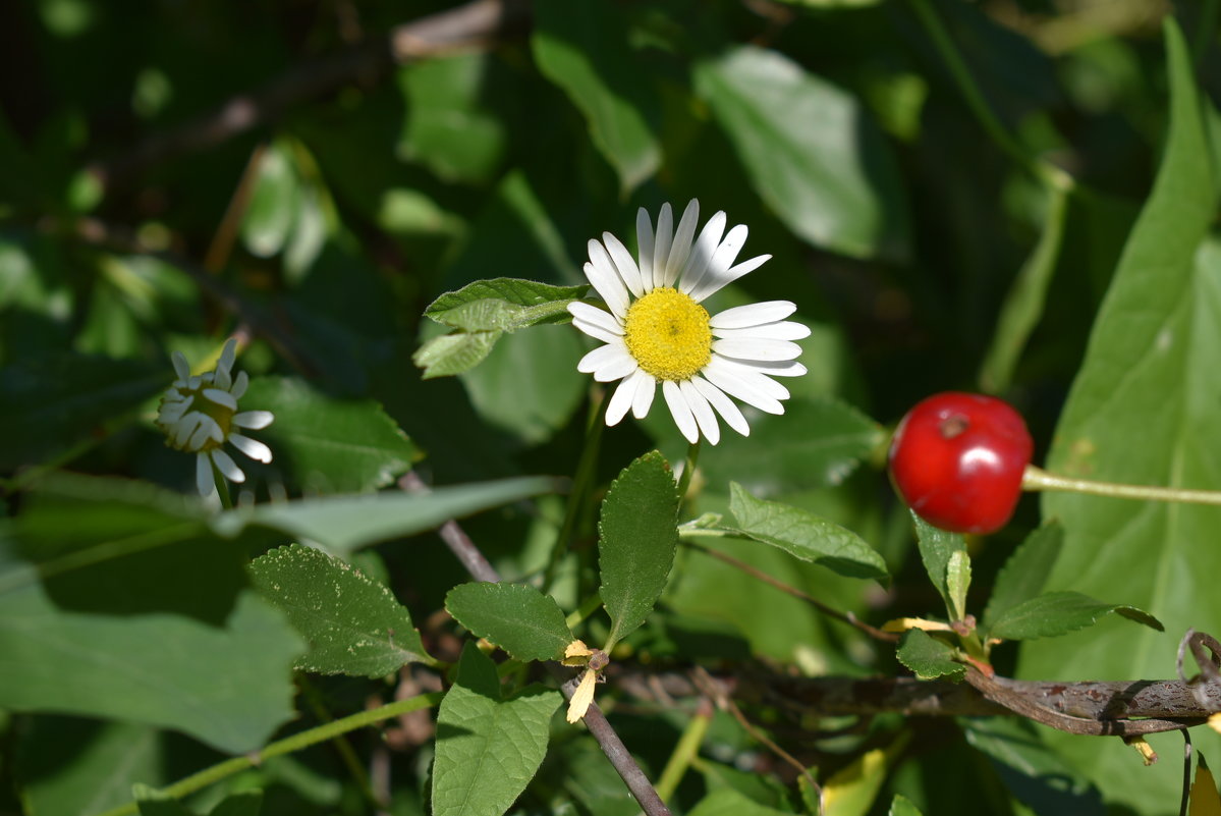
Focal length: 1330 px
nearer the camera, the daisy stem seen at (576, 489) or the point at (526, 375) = the daisy stem seen at (576, 489)
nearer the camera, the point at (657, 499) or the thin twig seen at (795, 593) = the point at (657, 499)
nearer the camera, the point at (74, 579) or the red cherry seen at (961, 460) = the point at (74, 579)
